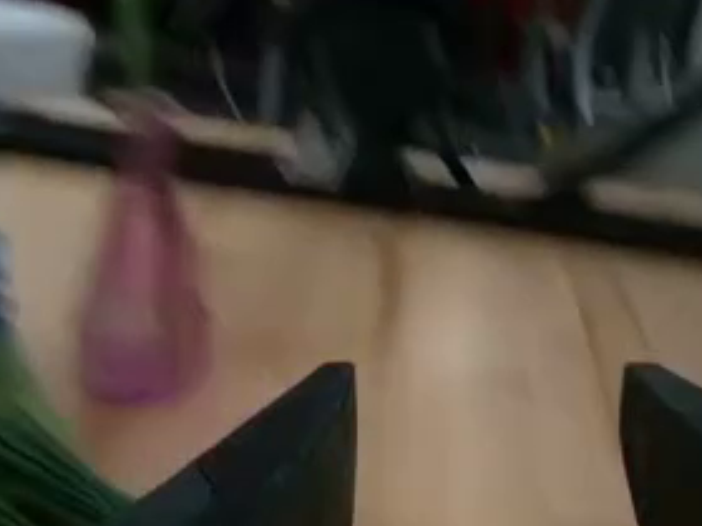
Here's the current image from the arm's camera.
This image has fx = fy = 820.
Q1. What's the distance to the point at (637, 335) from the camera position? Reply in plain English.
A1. The distance between the lens and the point at (637, 335) is 55.5 centimetres.

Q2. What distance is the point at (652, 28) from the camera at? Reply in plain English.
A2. Measured from the camera, the point at (652, 28) is 265.3 centimetres away.

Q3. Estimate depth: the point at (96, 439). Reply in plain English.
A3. Along the camera's viewing axis, the point at (96, 439) is 39.4 centimetres out.

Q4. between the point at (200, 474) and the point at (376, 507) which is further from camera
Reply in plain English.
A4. Of the point at (200, 474) and the point at (376, 507), the one farther from the camera is the point at (376, 507).

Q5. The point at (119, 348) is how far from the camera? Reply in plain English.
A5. The range from the camera to the point at (119, 348) is 41.3 centimetres.

